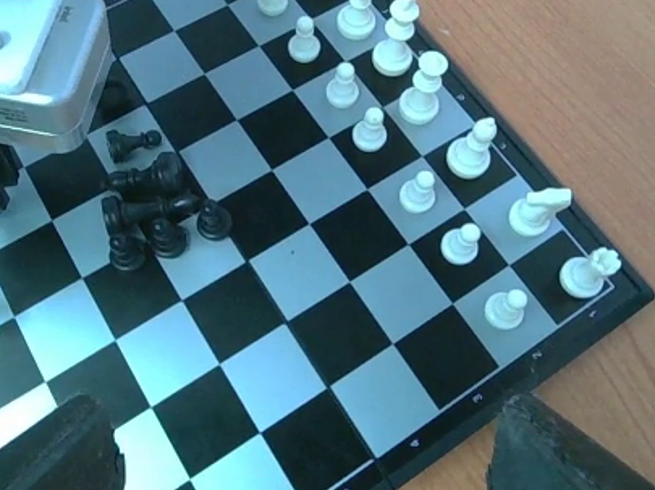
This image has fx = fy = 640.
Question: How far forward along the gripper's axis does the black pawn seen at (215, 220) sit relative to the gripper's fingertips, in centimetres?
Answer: 17.2

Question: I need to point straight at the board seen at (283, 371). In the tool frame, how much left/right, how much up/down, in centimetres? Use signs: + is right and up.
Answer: (-0.9, -10.1)

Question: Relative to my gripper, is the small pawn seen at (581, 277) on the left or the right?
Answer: right

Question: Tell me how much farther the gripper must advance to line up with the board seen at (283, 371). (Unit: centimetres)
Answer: 13.1

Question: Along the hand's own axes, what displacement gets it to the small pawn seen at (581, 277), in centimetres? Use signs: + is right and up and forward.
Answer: (11.6, -7.1, 15.6)

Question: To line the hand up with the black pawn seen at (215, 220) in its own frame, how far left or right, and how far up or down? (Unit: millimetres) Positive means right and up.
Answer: (-39, -53)

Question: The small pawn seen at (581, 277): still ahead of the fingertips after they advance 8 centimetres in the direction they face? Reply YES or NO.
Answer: YES

